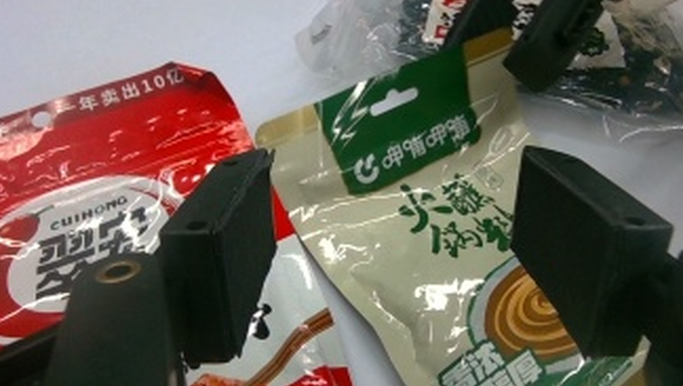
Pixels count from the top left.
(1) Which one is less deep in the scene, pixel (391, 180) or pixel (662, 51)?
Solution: Pixel (391, 180), I think.
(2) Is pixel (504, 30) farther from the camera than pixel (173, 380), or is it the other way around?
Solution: Pixel (504, 30) is more distant.
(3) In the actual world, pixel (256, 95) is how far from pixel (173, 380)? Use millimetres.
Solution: Best guess: 232 mm.
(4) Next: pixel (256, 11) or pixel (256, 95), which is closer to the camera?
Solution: That's pixel (256, 95).
